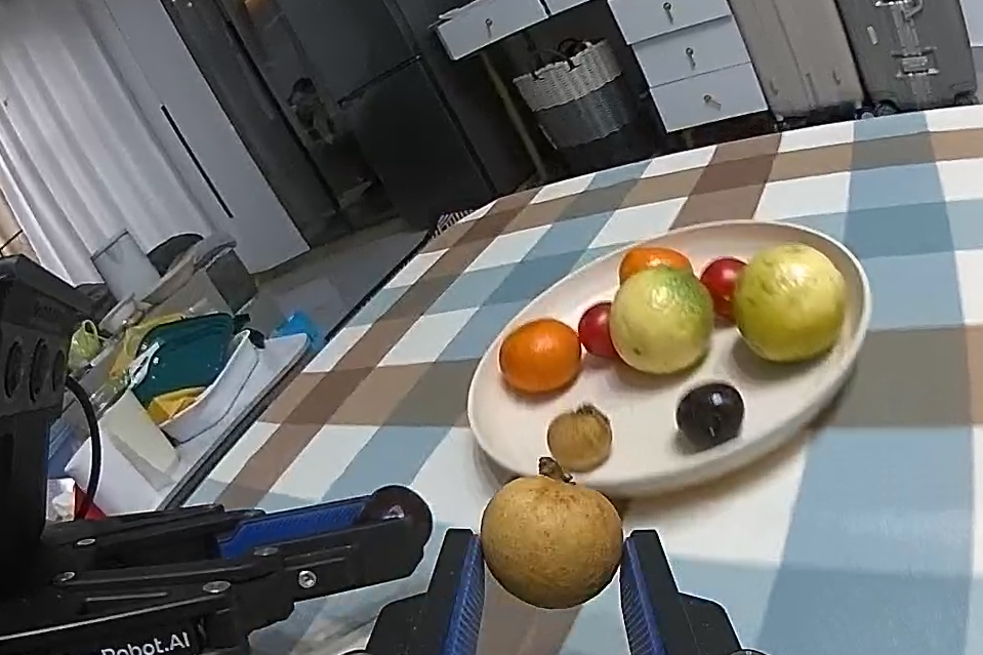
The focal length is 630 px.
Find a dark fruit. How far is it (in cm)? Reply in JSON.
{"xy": [710, 414], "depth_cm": 23.5}
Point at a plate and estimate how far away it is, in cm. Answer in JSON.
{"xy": [642, 443], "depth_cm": 26.8}
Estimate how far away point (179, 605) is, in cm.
11.9
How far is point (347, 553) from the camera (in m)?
0.17
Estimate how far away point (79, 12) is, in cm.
239.3
